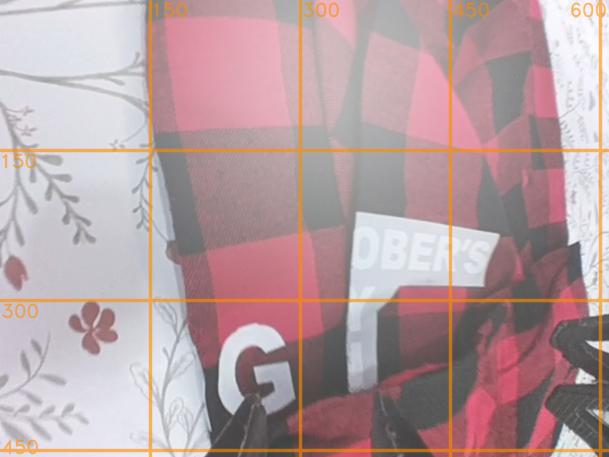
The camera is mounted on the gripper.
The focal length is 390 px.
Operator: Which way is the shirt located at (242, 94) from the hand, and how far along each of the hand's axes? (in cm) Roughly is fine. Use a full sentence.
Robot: The arm brings its fingertips to the shirt located at (242, 94) by translating the gripper 2 centimetres left, 7 centimetres up and 6 centimetres forward.
